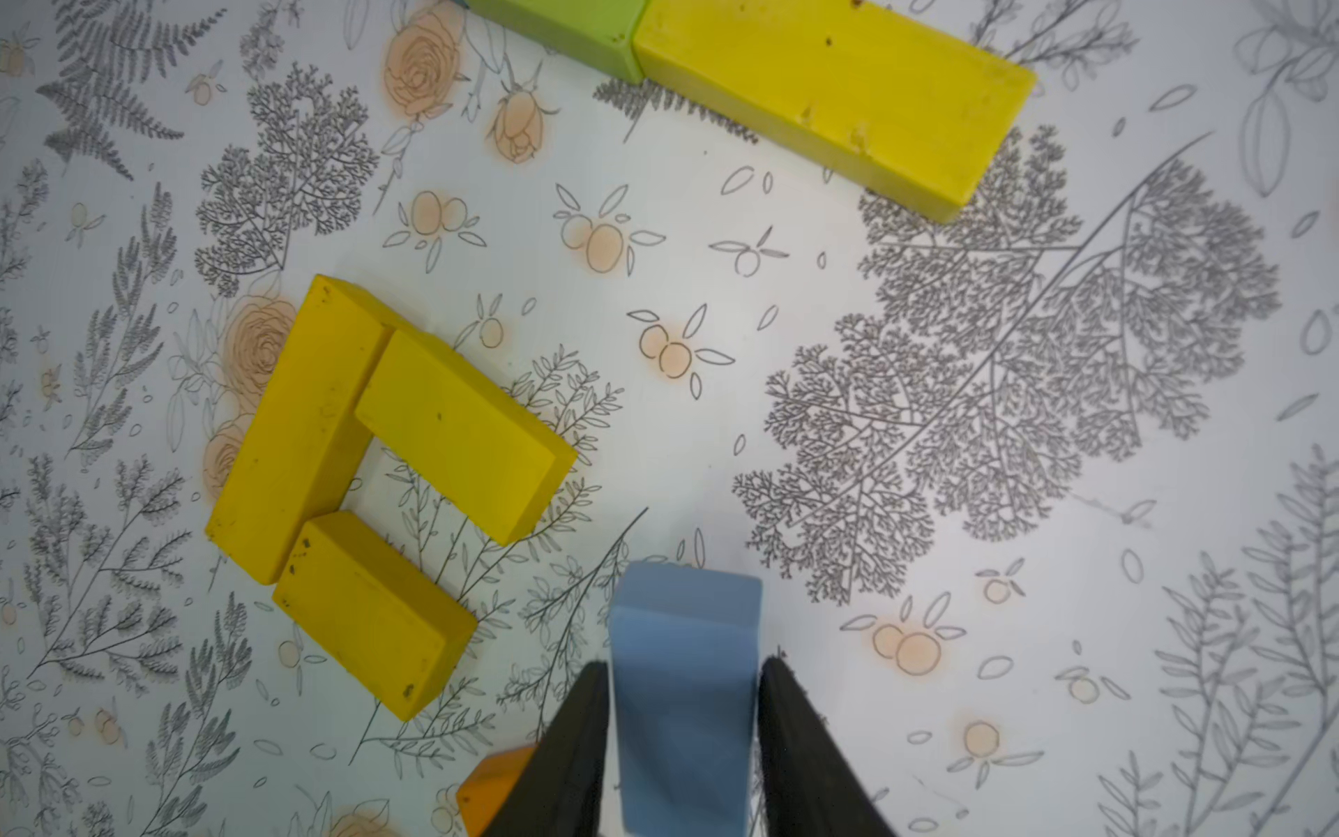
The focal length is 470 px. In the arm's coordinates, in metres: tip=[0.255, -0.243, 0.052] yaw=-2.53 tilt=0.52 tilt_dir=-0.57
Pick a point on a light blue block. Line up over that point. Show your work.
Light blue block: at (684, 624)
Going straight down, the gripper lands at: (676, 682)
Gap right in the image ~ 0.004 m
Gap up in the image ~ 0.017 m
Image right, in the arm's axes = (cos(yaw), sin(yaw)) = (cos(-2.53), sin(-2.53)) = (-0.819, -0.574)
Image up, in the arm's axes = (-sin(yaw), cos(yaw)) = (0.574, -0.819)
Move = gap right * image right + gap up * image up = 0.004 * (-0.819, -0.574) + 0.017 * (0.574, -0.819) = (0.006, -0.016) m
Target = tip + move = (0.255, -0.243) + (0.006, -0.016) = (0.261, -0.259) m
Length of the move = sqrt(0.006**2 + (-0.016)**2) = 0.017 m
Lined up before moving (within 0.02 m)? 0.017 < 0.02, so yes
